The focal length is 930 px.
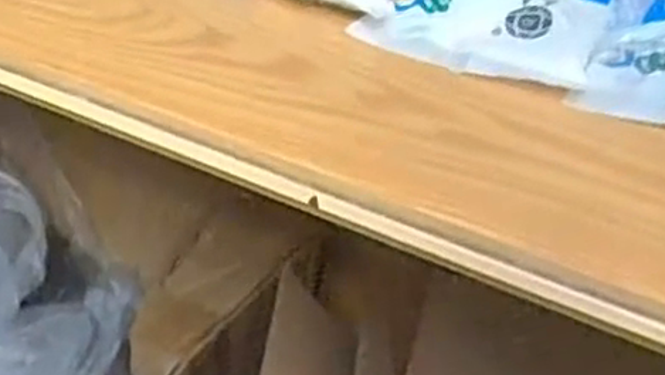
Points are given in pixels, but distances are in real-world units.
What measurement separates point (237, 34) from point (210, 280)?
238 millimetres

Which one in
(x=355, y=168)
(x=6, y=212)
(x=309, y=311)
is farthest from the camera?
(x=6, y=212)

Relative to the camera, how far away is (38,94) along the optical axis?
0.420 m

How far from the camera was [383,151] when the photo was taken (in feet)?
1.368

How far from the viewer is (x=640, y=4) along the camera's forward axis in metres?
0.499

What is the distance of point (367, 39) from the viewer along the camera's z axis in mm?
478

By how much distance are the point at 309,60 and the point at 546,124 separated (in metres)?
0.113

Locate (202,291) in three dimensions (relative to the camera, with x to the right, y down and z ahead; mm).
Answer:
(-91, 73, 650)

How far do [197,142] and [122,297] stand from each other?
0.953 feet

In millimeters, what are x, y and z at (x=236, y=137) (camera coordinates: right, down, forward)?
(-43, -22, 412)

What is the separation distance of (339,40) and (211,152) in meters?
0.107

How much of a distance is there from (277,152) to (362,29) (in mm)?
110

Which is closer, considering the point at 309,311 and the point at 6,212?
the point at 309,311

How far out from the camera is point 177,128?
0.414 metres

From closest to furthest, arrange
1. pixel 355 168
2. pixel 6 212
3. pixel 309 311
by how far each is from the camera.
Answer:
pixel 355 168 → pixel 309 311 → pixel 6 212

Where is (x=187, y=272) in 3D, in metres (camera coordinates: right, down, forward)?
(-0.105, 0.061, 0.672)

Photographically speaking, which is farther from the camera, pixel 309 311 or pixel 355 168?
pixel 309 311

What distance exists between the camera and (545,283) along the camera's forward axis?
37.0cm

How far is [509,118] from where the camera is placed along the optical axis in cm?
44.7

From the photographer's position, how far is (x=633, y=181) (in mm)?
425

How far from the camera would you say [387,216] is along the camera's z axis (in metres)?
0.391

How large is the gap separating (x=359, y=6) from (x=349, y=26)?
0.041 feet

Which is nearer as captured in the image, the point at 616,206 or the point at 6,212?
the point at 616,206
